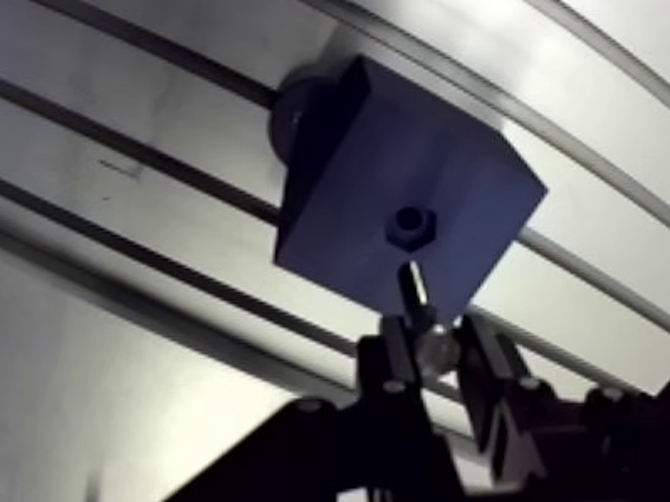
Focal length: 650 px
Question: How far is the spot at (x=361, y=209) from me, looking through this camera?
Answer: 8.9 inches

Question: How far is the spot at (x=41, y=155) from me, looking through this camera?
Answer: 11.3 inches

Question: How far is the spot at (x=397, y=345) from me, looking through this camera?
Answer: 6.2 inches

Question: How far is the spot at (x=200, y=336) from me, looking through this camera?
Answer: 13.0 inches

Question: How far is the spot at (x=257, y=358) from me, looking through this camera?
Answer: 13.4 inches

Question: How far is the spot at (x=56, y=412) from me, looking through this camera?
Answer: 13.6 inches

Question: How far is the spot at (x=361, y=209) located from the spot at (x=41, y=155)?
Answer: 6.5 inches

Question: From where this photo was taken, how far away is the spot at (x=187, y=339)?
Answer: 12.9 inches

